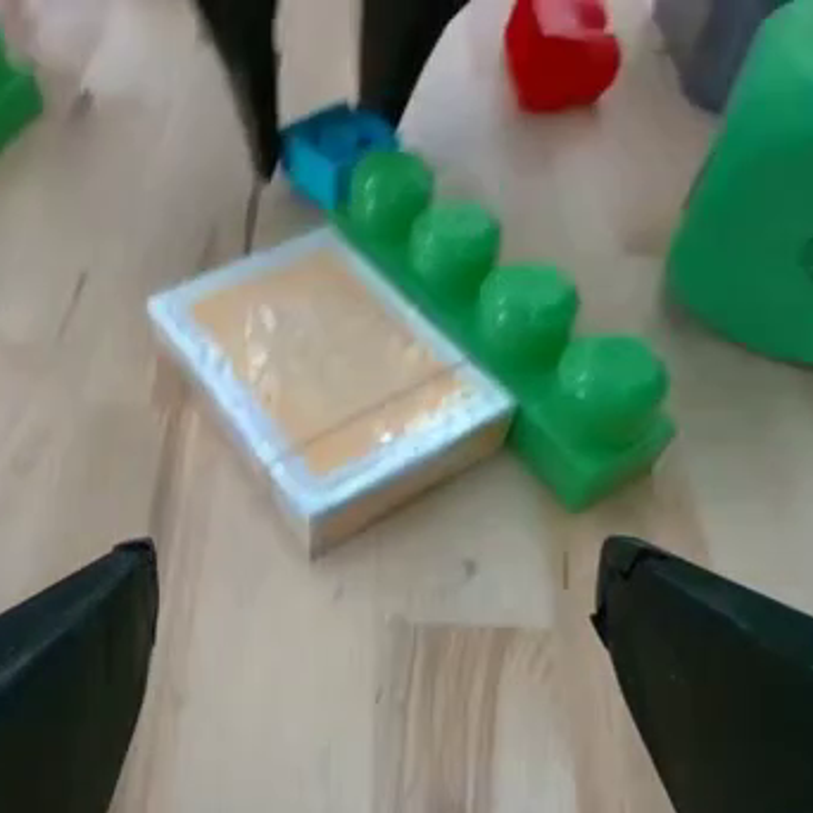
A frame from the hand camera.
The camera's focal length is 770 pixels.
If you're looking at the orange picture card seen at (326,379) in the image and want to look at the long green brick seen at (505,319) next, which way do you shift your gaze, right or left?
right
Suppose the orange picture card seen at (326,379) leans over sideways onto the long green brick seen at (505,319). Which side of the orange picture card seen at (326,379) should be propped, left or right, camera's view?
right
